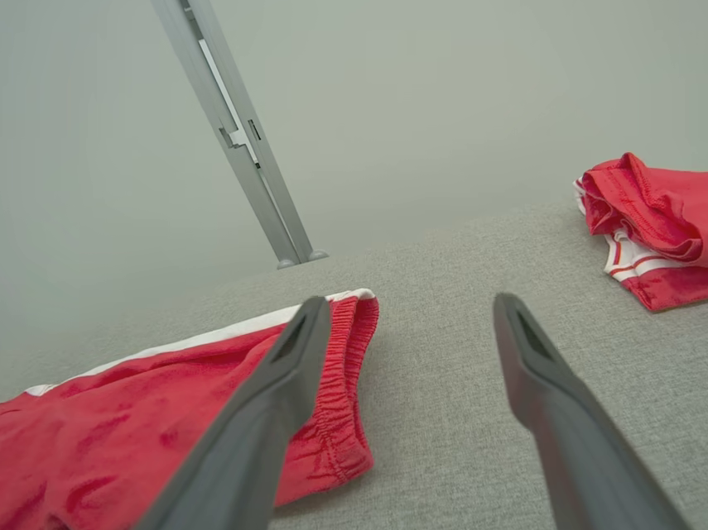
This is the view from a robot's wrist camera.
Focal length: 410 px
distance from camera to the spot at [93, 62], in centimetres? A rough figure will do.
roughly 68 centimetres
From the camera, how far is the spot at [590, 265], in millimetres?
roughly 298 millimetres
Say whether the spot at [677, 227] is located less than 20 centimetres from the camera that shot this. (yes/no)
no
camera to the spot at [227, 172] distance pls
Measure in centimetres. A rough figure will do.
roughly 75 centimetres
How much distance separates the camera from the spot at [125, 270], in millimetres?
roughly 853 millimetres
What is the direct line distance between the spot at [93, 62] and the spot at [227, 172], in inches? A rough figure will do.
roughly 10 inches
